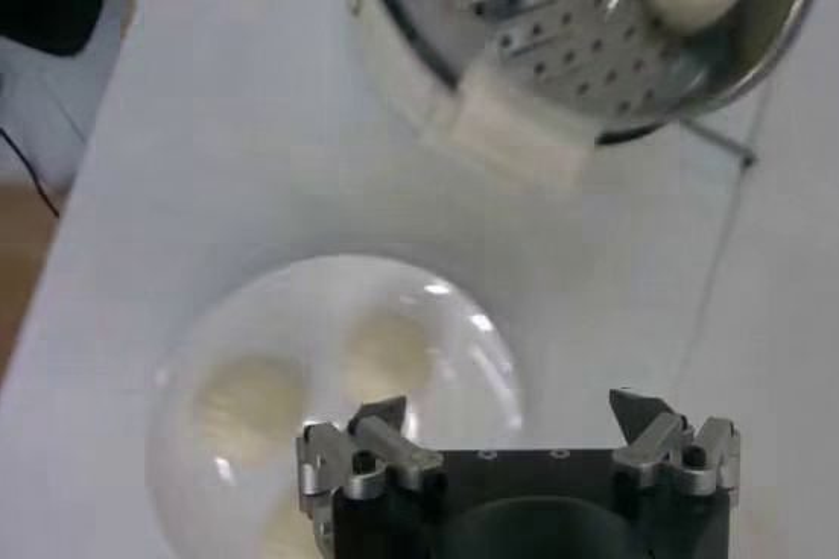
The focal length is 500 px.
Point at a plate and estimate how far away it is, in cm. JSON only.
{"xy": [456, 325], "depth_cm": 45.2}
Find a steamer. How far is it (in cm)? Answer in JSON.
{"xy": [607, 69], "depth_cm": 34.8}
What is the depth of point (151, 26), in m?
0.380
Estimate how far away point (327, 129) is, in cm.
42.4
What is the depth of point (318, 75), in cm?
41.9
